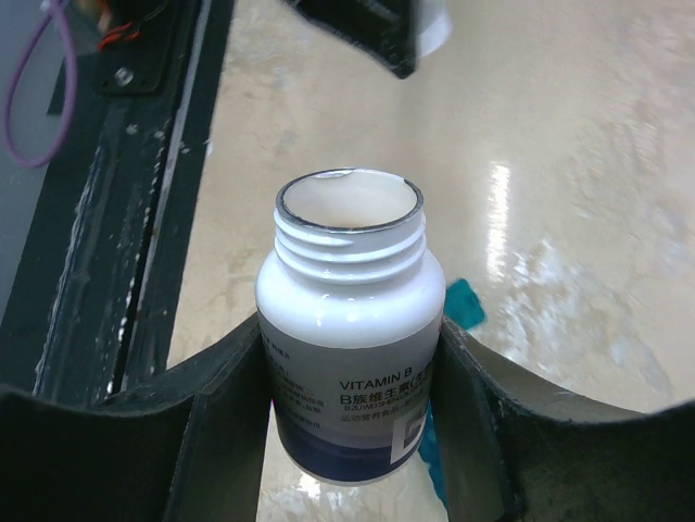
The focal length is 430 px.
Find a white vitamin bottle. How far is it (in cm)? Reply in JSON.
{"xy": [351, 282], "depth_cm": 9.7}
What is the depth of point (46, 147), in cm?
38.5
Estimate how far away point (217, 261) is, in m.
0.332
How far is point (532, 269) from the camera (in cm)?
28.6
